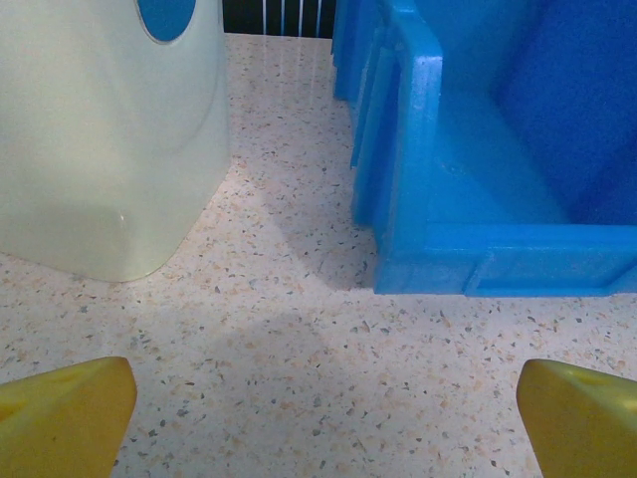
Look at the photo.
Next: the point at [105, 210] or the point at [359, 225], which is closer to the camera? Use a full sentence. In the depth comparison of the point at [105, 210] and the point at [359, 225], the closer one is the point at [105, 210].
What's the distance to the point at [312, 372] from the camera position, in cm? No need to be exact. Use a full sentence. Relative to the camera, the point at [312, 372] sits at a depth of 17 centimeters.
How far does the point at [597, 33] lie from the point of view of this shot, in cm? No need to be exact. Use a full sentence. The camera depth at the point at [597, 33] is 22 centimeters.
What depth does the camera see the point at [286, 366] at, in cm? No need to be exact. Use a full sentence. In camera coordinates, the point at [286, 366] has a depth of 17 centimeters.
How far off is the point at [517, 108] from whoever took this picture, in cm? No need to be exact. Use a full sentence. The depth of the point at [517, 108] is 29 centimeters.
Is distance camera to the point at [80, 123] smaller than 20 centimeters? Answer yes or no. yes
